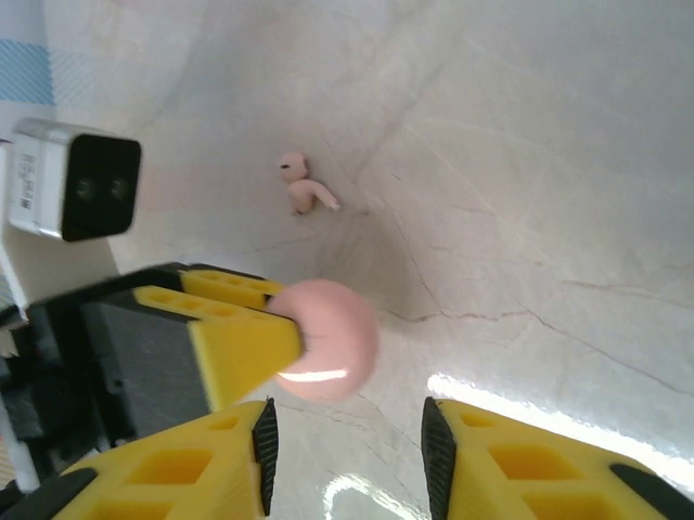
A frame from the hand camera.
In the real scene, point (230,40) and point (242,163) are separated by 0.08 m, point to point.
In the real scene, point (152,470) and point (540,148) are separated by 0.14 m, point to point.
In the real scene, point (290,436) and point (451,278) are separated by 0.16 m, point to point.
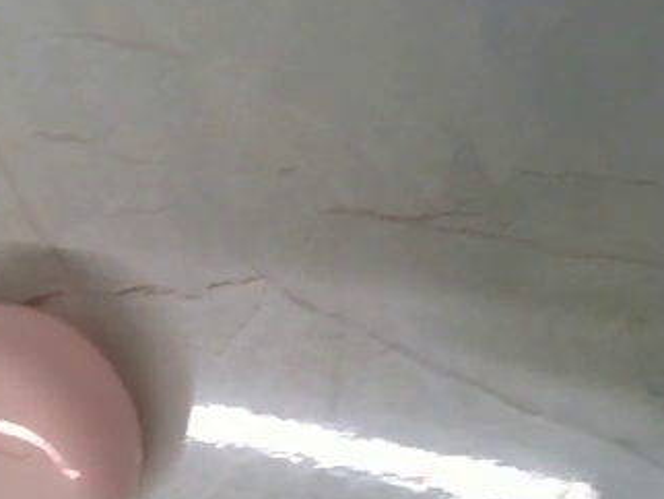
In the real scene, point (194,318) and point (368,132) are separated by 0.04 m, point to point.
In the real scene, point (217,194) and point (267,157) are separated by 0.01 m, point to point.
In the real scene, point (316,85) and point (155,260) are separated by 0.04 m, point to point.
